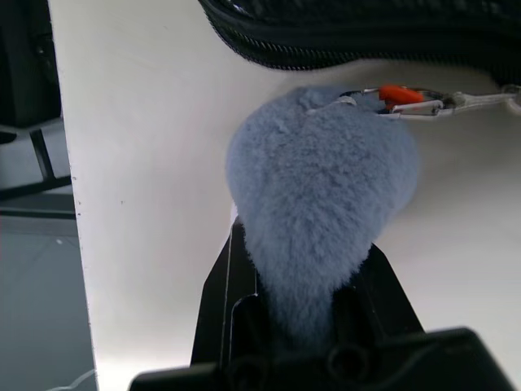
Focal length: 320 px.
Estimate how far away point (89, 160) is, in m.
0.124
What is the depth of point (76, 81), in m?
0.116
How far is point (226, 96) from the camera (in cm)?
11.2
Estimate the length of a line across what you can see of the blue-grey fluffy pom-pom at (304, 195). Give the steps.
True span: about 4.5 cm
Edge pixels: (259, 272), (365, 95)
Span in the image = sqrt((365 - 259)^2 + (272 - 95)^2) = 206 px
